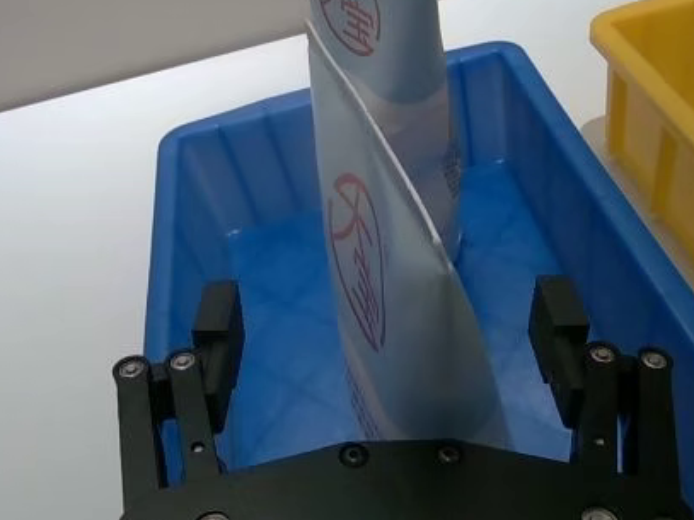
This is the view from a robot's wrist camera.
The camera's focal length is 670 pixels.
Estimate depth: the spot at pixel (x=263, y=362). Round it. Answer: 31 cm.
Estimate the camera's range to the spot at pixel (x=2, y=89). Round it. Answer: 48 cm.
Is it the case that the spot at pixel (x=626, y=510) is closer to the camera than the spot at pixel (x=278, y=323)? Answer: Yes.
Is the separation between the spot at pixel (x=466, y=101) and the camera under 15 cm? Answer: No.
